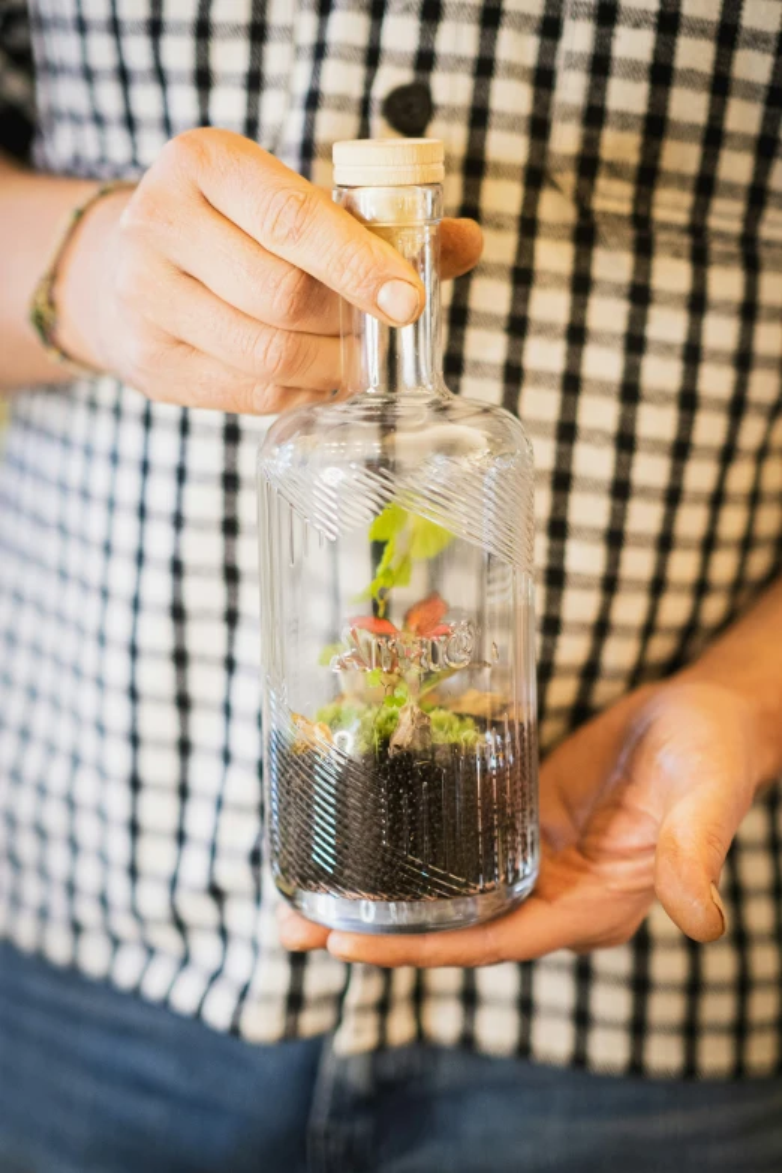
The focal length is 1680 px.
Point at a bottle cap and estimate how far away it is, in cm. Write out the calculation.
Location: (388, 162)
Edges: (334, 164), (442, 161)
Apparent size = sqrt((442 - 334)**2 + (164 - 161)**2) = 108 px
Actual size ~ 3.1 cm
Distance = focal length * actual size / apparent size = 1680 * 3.1 / 108 = 48.2 cm
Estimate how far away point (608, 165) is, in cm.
59.0
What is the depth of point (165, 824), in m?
0.656
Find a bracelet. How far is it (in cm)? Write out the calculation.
Location: (50, 283)
Edges: (48, 357), (104, 183)
Apparent size = sqrt((104 - 48)**2 + (357 - 183)**2) = 183 px
Actual size ~ 6.7 cm
Distance = focal length * actual size / apparent size = 1680 * 6.7 / 183 = 61.5 cm
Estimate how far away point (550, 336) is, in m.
0.603
